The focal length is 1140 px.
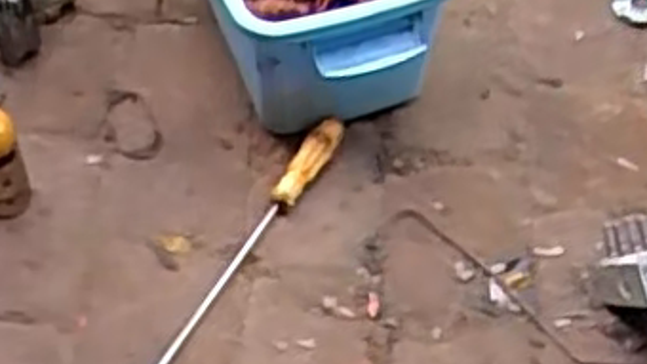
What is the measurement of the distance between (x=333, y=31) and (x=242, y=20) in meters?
0.074

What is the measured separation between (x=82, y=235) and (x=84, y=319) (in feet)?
0.265

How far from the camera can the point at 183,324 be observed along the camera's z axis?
2.938 feet

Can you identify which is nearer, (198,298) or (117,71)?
(198,298)

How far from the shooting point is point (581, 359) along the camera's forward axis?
86.2 centimetres

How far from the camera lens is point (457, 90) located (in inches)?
39.88

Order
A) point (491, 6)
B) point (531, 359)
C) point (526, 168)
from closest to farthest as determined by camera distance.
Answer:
point (531, 359) < point (526, 168) < point (491, 6)

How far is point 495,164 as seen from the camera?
37.91 inches

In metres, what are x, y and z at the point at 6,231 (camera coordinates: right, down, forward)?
(-0.267, 0.042, 0.953)

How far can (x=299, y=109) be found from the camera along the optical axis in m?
0.962

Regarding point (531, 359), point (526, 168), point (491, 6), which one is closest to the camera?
point (531, 359)

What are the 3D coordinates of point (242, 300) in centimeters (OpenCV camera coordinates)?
(-6.4, 9.3, 90.6)

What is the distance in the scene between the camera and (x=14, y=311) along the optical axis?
0.901m

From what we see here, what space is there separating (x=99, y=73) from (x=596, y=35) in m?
0.455

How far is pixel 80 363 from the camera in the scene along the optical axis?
2.877ft

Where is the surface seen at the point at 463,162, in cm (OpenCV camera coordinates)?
(11.8, -1.6, 97.0)

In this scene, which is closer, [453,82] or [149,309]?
[149,309]

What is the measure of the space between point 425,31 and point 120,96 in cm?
29.9

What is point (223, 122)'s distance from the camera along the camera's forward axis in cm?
99.2

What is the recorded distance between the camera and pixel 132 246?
93.7 centimetres

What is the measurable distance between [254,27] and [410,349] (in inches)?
10.72

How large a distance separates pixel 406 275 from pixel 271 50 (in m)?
0.206

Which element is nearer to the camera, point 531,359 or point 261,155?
point 531,359
